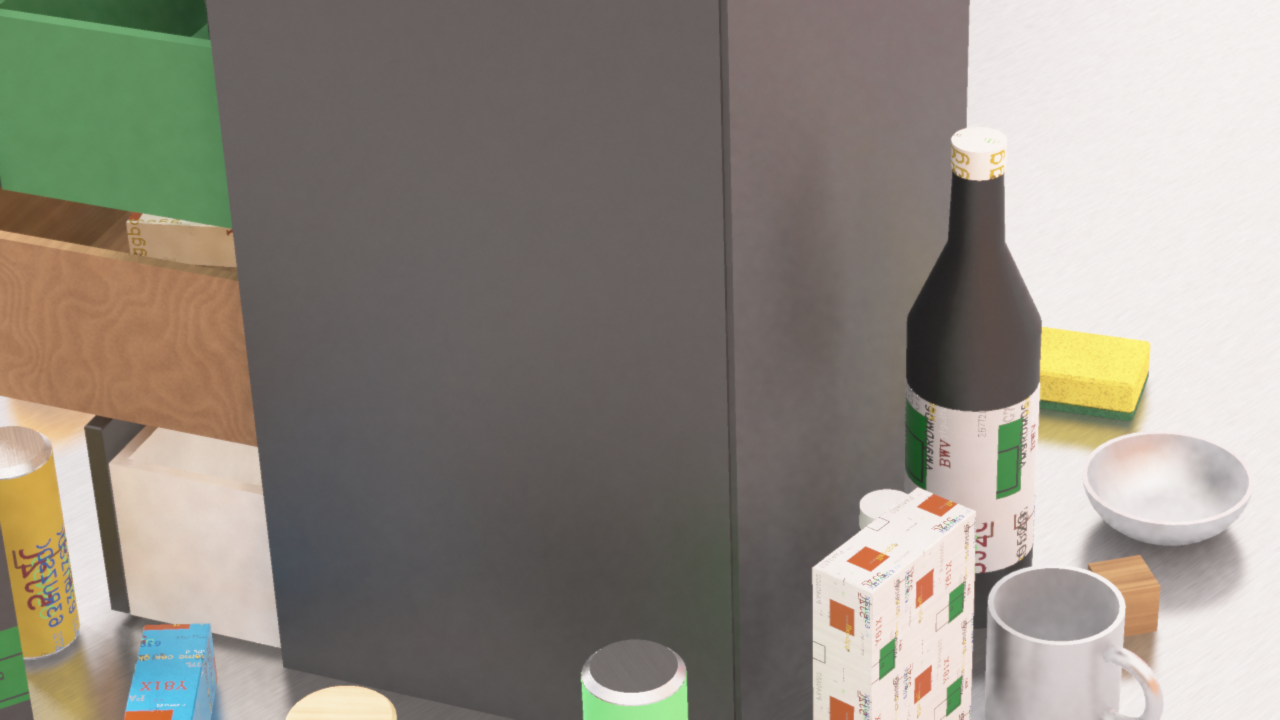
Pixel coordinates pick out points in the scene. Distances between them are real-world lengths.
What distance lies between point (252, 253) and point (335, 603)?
0.224m

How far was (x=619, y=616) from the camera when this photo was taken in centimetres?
167.6

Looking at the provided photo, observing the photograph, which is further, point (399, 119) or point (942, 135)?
point (942, 135)

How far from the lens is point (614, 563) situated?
5.440ft

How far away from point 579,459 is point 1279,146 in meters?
0.871

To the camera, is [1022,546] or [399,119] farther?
[1022,546]

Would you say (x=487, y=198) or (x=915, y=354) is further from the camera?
(x=915, y=354)

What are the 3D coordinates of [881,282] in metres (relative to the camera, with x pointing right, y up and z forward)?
(0.141, 0.045, 1.799)

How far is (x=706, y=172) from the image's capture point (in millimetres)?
1511

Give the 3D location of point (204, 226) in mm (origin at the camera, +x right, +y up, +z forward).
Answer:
(-266, 82, 1885)

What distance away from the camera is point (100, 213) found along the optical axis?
1.933m

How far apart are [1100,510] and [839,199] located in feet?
0.968

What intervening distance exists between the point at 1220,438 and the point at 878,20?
0.428 metres

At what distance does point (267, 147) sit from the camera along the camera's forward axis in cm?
160.6

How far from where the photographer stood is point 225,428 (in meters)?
1.730

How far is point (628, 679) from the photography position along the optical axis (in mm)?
1551

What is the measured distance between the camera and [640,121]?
151.0 cm
